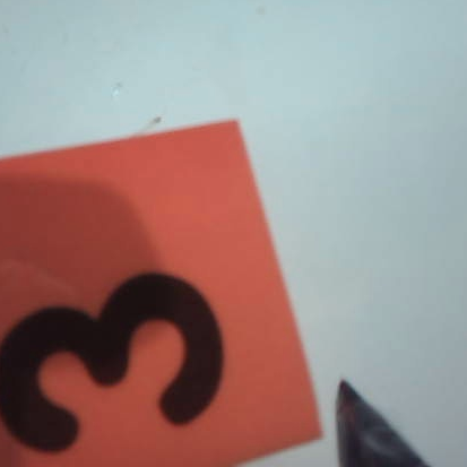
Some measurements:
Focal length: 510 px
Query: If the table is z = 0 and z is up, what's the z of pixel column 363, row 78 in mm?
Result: 0
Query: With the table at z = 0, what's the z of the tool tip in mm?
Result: 73
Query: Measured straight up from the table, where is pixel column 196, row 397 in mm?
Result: 99
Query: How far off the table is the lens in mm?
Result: 174
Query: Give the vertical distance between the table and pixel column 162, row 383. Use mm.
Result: 99
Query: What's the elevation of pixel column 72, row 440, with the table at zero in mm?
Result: 99
